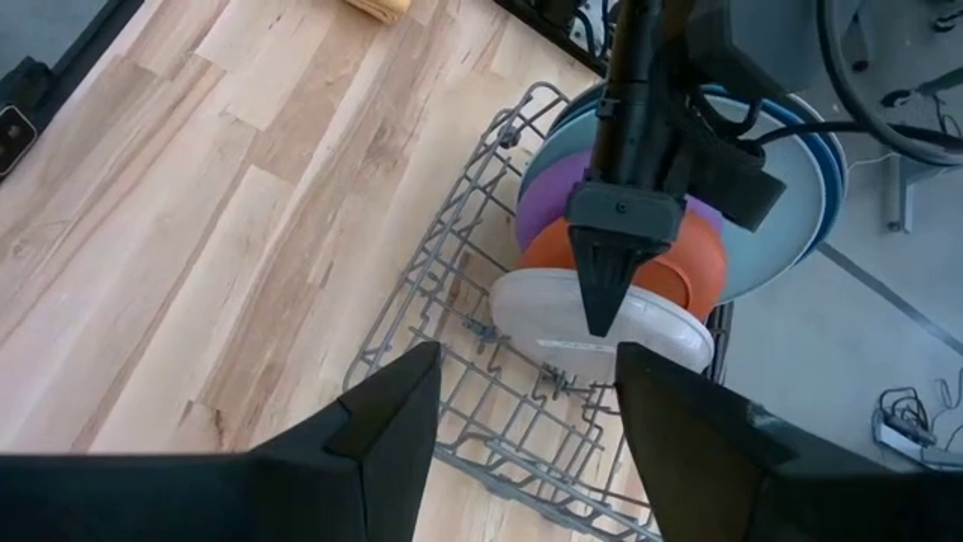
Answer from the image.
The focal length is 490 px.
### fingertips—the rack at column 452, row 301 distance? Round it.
Roughly 16 inches.

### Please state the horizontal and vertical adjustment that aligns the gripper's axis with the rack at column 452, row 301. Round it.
Left by 2 inches, down by 6 inches.

